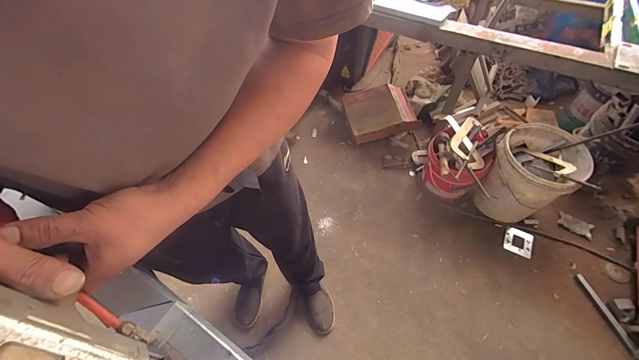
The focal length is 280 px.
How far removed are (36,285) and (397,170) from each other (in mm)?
1536

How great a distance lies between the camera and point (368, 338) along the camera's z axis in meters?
1.116

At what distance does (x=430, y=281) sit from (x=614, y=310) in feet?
2.576

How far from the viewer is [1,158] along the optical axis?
201 millimetres

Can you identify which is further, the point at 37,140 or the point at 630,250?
the point at 630,250

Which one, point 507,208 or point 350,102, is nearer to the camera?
point 507,208

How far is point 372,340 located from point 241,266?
0.605m

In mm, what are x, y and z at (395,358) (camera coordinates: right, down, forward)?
(292, 688, 1071)

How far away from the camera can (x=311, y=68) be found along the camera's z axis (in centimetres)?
30.6

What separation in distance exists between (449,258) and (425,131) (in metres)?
0.792

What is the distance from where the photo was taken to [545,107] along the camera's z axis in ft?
6.666

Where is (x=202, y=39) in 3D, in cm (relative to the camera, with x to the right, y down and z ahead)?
(-8.4, -10.0, 20.0)

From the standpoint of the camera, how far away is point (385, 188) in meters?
1.536

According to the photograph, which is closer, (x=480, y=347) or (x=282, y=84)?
(x=282, y=84)

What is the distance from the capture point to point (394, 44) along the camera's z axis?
2280 mm

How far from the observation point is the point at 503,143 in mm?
1195

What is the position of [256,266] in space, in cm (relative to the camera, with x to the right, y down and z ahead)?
(-24.4, 33.3, 107.4)

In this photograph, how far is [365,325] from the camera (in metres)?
1.142

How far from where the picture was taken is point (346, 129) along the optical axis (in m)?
1.758

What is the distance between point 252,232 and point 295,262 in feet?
0.627

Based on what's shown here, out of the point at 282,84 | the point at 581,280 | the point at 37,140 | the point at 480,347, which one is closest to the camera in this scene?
the point at 37,140

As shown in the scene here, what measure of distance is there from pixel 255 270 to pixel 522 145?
4.452 ft

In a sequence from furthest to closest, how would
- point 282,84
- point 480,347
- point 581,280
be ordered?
point 581,280 → point 480,347 → point 282,84
